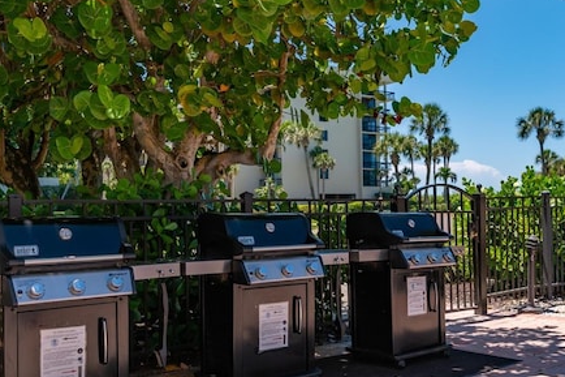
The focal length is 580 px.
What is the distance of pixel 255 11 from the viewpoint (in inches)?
147

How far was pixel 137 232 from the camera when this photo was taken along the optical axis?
4.99 meters

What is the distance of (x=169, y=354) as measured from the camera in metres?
5.15

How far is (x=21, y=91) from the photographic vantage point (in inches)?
221

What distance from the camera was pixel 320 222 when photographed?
242 inches

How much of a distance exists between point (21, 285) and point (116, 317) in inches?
25.0

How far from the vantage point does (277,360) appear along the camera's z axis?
14.3 feet

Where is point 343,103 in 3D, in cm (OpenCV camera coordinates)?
(62, -86, 589)

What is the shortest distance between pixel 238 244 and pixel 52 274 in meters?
1.33

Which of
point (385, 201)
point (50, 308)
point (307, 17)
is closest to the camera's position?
point (50, 308)

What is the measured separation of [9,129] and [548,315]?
678 cm

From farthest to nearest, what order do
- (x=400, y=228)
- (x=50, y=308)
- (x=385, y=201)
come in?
1. (x=385, y=201)
2. (x=400, y=228)
3. (x=50, y=308)

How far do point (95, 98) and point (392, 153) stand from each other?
2177 inches

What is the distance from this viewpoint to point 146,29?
4.97 m

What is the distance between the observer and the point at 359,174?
166ft

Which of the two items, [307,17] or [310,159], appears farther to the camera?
[310,159]

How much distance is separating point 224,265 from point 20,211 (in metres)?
1.45

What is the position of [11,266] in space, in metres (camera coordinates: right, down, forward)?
(-1.52, 0.44, 3.22)

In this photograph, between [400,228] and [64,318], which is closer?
[64,318]

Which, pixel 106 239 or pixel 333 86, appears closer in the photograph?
pixel 106 239

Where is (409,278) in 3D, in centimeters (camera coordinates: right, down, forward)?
(115, 81, 515)

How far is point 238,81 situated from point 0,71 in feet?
6.87

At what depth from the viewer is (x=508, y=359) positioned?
207 inches
